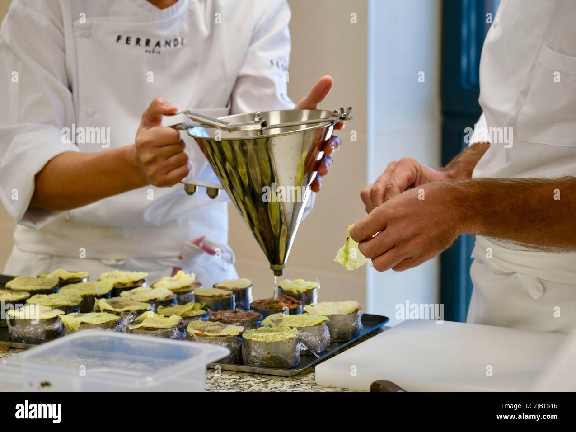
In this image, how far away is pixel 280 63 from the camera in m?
1.92

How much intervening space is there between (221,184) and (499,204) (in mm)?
544

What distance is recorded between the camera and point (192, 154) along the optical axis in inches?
72.8

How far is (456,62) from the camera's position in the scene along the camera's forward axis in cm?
305

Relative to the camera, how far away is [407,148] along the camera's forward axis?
299 cm

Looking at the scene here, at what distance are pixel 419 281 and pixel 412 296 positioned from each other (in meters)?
0.08

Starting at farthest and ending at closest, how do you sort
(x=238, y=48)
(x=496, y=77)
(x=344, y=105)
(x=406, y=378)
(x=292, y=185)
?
(x=344, y=105) > (x=238, y=48) > (x=496, y=77) > (x=292, y=185) > (x=406, y=378)

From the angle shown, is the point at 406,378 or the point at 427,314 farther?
the point at 427,314

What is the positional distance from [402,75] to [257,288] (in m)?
1.24

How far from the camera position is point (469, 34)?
3.03 meters

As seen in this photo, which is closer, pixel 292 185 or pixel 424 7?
pixel 292 185

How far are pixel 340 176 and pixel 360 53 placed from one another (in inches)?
21.3

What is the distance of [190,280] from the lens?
1.57 meters

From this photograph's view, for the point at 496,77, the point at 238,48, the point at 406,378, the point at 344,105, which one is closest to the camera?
the point at 406,378

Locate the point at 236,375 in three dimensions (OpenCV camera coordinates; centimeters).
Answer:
(-9, 27, 110)

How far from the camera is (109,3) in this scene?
1.76m

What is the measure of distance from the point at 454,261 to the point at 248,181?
2147mm

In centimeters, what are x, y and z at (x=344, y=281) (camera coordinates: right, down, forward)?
(25, 29, 288)

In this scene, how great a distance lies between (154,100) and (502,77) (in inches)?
31.0

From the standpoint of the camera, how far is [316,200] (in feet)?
9.66

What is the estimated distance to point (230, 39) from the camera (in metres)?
1.85

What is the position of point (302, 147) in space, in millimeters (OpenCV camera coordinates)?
(27, -130, 1218)

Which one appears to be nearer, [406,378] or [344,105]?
[406,378]
